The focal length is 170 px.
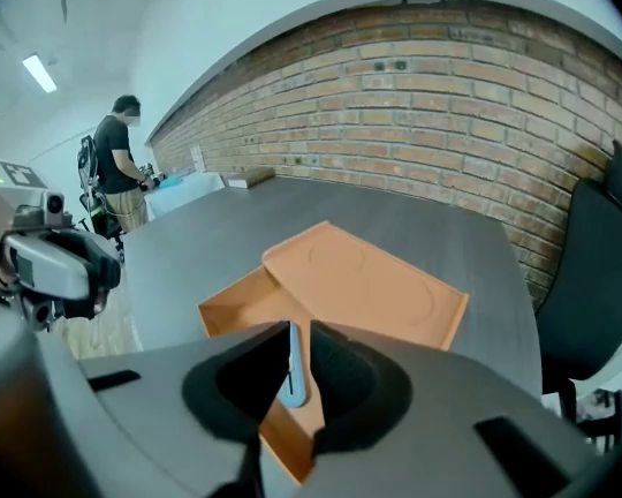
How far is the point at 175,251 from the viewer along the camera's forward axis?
0.410m

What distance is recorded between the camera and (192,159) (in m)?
1.401

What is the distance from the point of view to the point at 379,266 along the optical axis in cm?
22.4

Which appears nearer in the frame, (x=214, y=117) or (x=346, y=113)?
(x=346, y=113)

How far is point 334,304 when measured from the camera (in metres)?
0.189

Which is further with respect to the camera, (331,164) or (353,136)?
(331,164)

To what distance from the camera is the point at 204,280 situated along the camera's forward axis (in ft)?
1.056

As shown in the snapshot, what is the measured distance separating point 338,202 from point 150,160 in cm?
418.0

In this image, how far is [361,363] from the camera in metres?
0.068

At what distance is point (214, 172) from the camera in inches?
50.12

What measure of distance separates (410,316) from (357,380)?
12.9 cm

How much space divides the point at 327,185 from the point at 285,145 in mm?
312

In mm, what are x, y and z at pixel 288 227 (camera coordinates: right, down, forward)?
(-60, -57, 459)

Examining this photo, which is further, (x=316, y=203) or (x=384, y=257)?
(x=316, y=203)

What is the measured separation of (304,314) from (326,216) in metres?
0.313

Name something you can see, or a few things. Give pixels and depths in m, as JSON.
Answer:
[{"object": "orange box", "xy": [370, 274], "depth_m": 0.216}]

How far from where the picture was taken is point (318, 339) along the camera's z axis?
0.322 feet

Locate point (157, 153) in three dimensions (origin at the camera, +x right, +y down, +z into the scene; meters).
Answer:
(-2.775, -1.696, 2.195)
